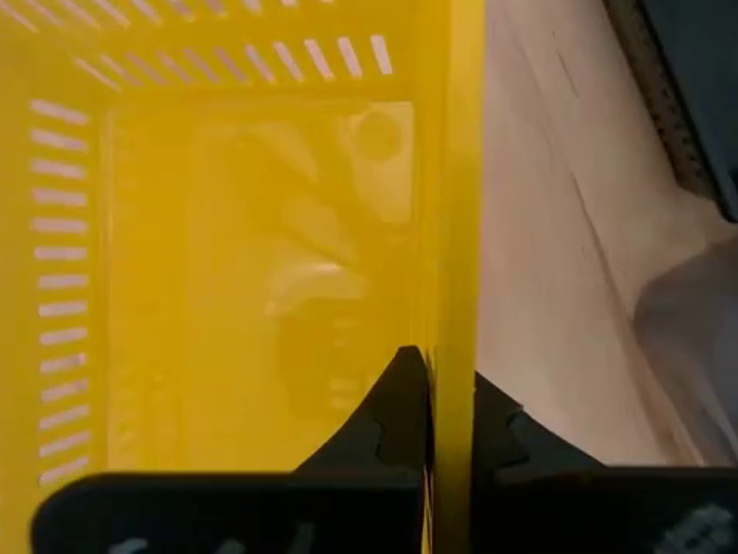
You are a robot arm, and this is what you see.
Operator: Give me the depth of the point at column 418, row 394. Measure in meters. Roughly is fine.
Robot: That's 0.08 meters.
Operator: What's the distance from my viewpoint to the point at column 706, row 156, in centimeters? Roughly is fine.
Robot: That's 19 centimeters.
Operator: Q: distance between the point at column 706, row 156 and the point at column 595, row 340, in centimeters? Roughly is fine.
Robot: I'd say 10 centimeters.
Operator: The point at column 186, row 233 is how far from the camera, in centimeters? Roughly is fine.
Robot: Approximately 22 centimeters.
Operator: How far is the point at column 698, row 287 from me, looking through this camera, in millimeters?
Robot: Roughly 234 millimeters.
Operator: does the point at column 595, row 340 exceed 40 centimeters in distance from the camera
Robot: no
